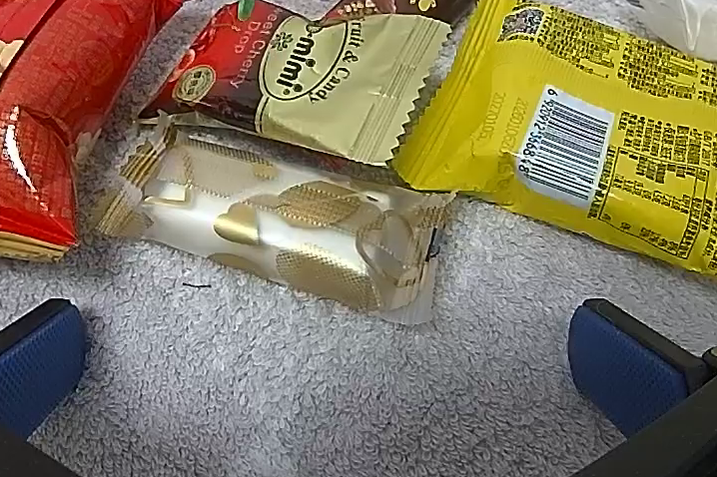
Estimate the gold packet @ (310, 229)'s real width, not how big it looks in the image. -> Roughly 0.026 metres.
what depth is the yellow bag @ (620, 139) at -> Roughly 0.166 metres from the viewpoint.
